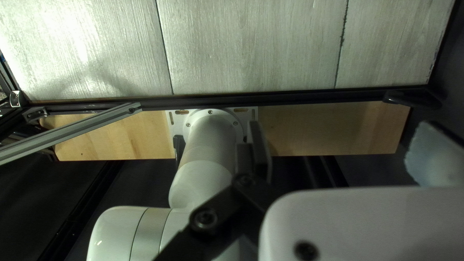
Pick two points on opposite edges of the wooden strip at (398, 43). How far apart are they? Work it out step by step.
Real size ~ 15.5 cm
Endpoints: (342, 43), (439, 43)
Size in pixels = 439 - 342 = 97 px
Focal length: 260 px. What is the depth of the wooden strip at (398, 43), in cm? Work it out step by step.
Depth = focal length * real size / size in pixels = 260 * 15.5 / 97 = 41.5 cm
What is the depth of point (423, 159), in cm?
13.8
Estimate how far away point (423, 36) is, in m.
0.419
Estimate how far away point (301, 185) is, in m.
0.815
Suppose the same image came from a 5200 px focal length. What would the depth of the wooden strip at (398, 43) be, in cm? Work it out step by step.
Depth = focal length * real size / size in pixels = 5200 * 15.5 / 97 = 830.9 cm
